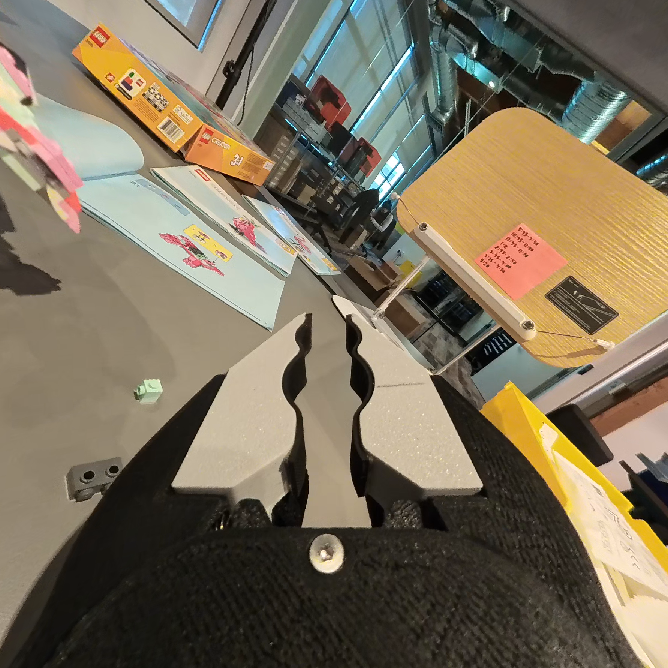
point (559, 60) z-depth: 2.80 meters
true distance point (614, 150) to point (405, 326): 2.19 meters
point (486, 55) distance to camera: 3.55 meters
